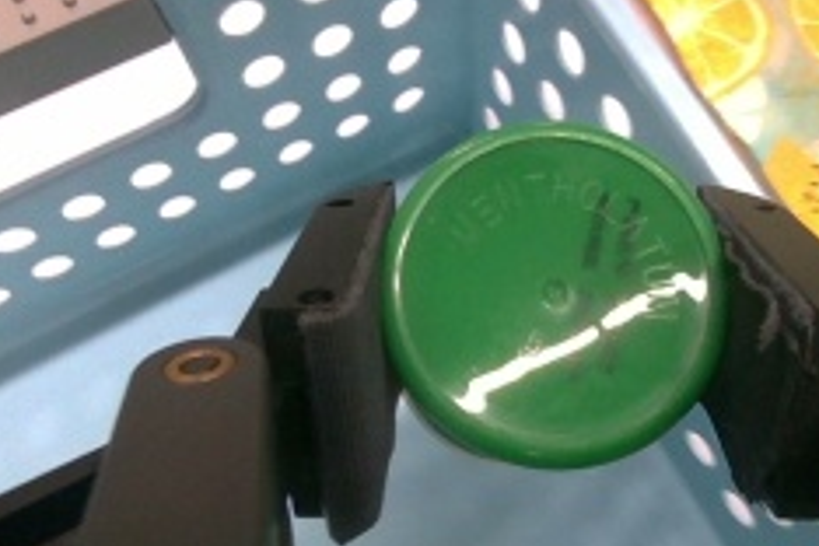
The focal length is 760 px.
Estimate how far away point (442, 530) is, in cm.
17.6
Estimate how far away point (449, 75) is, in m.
0.179
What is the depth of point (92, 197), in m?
0.155
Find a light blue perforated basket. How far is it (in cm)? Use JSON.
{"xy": [15, 281], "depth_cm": 16.3}
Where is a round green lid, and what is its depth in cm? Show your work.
Location: (554, 320)
Edges: (554, 127), (554, 467)
Apparent span = 467 - 127 = 340 px
Real span ≈ 3.6 cm
Distance from the camera = focal length · real span / apparent span = 760 · 3.6 / 340 = 8.0 cm
